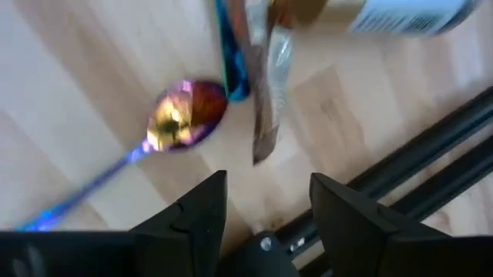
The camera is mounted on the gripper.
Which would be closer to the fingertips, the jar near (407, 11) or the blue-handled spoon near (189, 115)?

The blue-handled spoon.

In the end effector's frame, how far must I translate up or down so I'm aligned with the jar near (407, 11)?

Up 76 mm.

